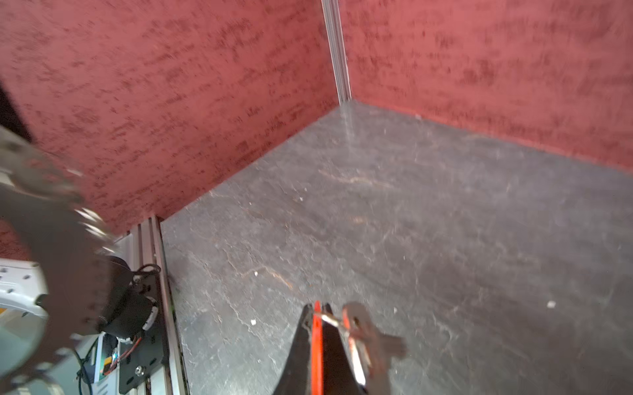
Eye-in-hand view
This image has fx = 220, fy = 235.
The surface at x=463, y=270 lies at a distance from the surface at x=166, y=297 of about 51.9 cm.
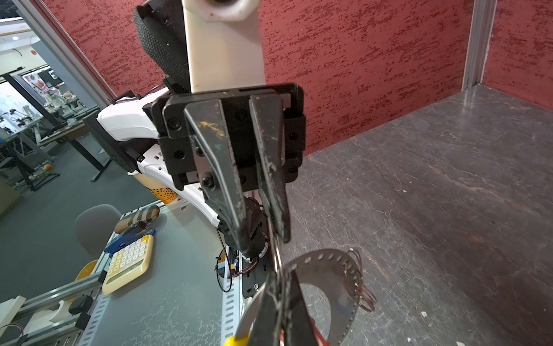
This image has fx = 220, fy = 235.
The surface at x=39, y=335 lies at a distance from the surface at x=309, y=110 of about 90.2 cm.
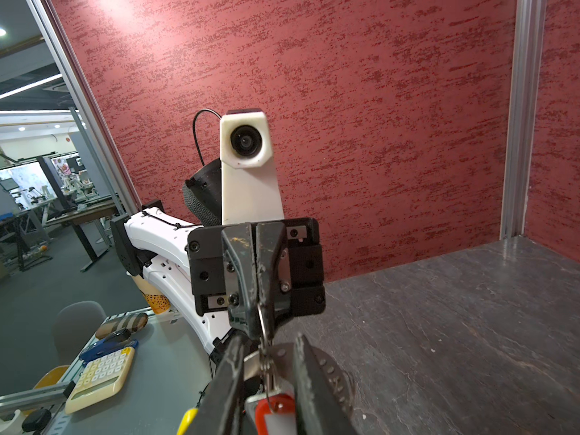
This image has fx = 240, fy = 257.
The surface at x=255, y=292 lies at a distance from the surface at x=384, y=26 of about 67.0 cm.
